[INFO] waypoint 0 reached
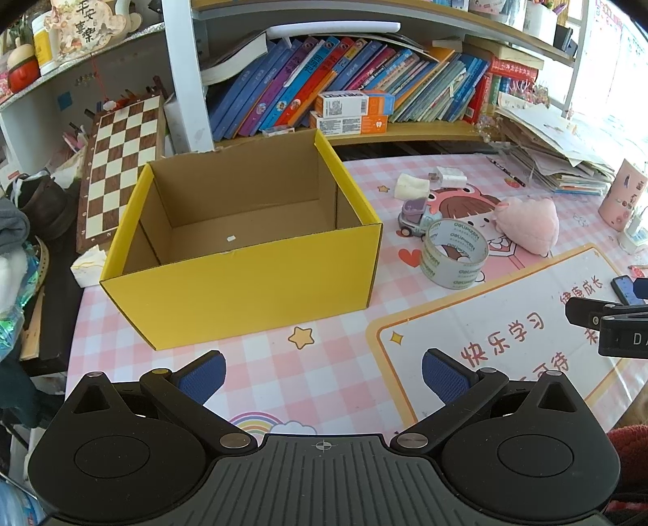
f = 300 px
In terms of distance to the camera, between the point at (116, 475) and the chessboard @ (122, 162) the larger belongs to the chessboard @ (122, 162).
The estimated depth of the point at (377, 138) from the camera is 547 mm.
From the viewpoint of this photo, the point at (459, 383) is 100 mm away.
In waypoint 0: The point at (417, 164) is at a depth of 549 mm.
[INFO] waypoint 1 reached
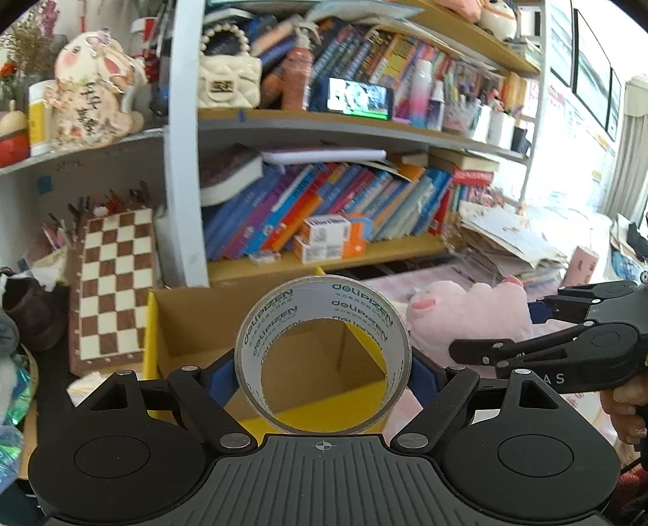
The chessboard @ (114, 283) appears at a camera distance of 373 mm.
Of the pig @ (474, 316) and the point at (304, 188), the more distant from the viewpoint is the point at (304, 188).
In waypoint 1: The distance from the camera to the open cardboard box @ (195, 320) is 388 mm.
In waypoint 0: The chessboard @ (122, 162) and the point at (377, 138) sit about 469 mm from each other.
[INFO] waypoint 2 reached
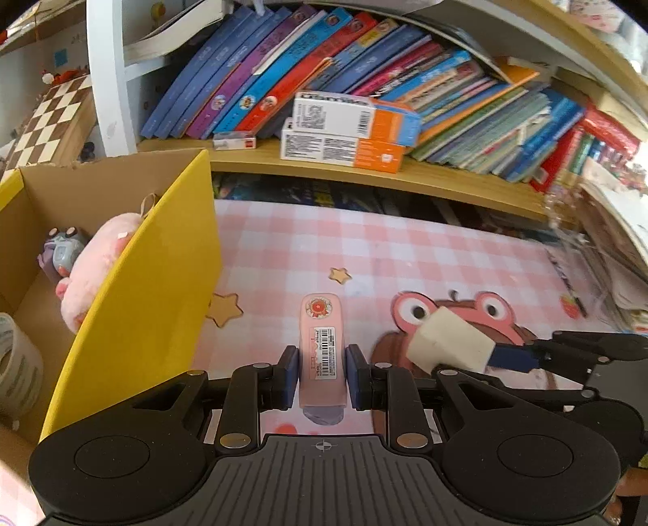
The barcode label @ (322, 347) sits 143 mm from the camera.
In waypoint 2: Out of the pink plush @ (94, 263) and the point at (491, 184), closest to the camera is the pink plush @ (94, 263).
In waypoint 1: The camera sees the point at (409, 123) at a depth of 564 mm.
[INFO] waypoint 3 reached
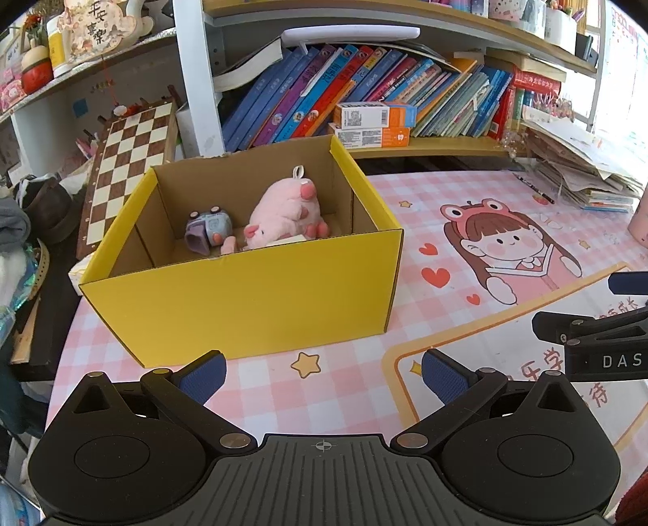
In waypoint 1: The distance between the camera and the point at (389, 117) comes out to 537 mm.
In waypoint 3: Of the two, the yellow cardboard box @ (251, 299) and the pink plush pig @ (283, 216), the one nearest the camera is the yellow cardboard box.
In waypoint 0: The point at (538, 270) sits 368 mm from the camera.
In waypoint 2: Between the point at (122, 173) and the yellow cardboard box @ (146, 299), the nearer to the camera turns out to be the yellow cardboard box @ (146, 299).
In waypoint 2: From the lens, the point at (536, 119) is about 325 mm away.
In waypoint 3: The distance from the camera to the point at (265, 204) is 330 mm.
